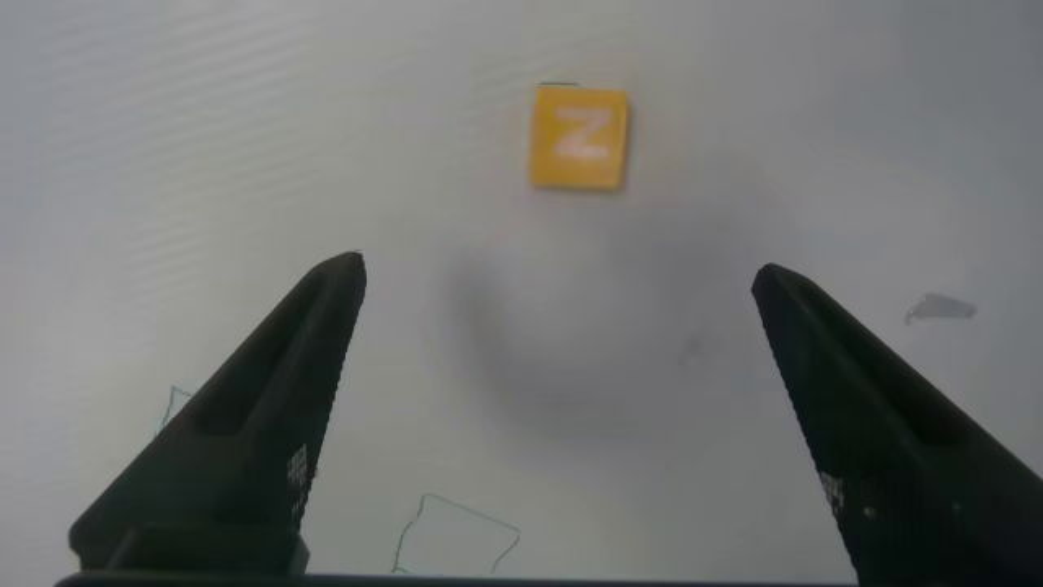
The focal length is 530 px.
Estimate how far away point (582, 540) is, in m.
0.247
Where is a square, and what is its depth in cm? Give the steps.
Location: (577, 149)
Endpoints: (576, 186), (581, 88)
Size in pixels = √((581 − 576)² + (186 − 88)²) = 98 px
True size ≈ 3.0 cm
Depth = focal length × true size / size in pixels = 530 × 3.0 / 98 = 16.2 cm
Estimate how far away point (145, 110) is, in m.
0.170
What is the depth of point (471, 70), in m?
0.172
